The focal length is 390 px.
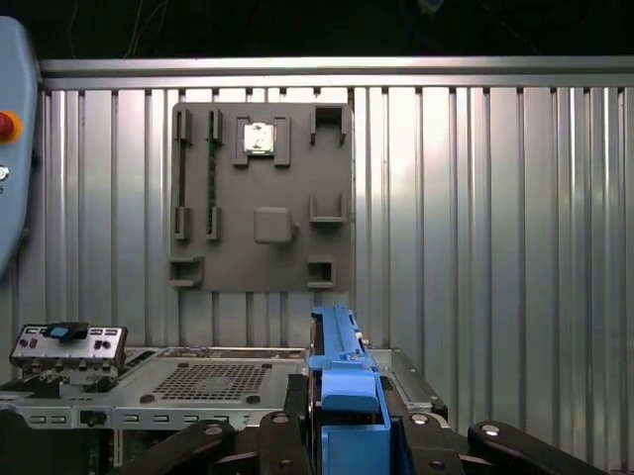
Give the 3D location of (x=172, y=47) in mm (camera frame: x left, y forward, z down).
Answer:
(484, 1302, -654)

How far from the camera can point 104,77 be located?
458 mm

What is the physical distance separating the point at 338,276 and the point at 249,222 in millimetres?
120

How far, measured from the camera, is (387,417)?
11.8 cm

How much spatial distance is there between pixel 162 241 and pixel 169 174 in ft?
0.260

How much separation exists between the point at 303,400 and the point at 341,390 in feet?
0.051

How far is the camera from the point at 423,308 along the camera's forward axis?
456 millimetres

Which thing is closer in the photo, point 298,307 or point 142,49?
point 298,307

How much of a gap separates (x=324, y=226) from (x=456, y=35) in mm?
1176

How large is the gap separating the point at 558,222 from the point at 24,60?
0.630 m

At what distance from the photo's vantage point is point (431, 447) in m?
0.096

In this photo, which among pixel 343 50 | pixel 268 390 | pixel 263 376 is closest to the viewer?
pixel 268 390

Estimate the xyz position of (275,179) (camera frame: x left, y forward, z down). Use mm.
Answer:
(47, 448, -72)

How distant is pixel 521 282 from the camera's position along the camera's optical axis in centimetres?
45.7

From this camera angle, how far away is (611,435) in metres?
0.455

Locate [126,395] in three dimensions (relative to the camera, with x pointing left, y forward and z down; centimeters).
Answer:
(15.0, 30.5, 12.0)

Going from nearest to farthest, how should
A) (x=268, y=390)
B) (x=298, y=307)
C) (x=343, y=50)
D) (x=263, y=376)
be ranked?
1. (x=268, y=390)
2. (x=263, y=376)
3. (x=298, y=307)
4. (x=343, y=50)

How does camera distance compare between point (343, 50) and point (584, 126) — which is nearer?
point (584, 126)

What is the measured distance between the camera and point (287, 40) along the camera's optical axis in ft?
4.242

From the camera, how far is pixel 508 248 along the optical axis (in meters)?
0.457

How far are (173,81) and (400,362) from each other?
0.407 m

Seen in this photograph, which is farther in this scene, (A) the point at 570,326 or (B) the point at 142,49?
(B) the point at 142,49

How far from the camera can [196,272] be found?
434 millimetres
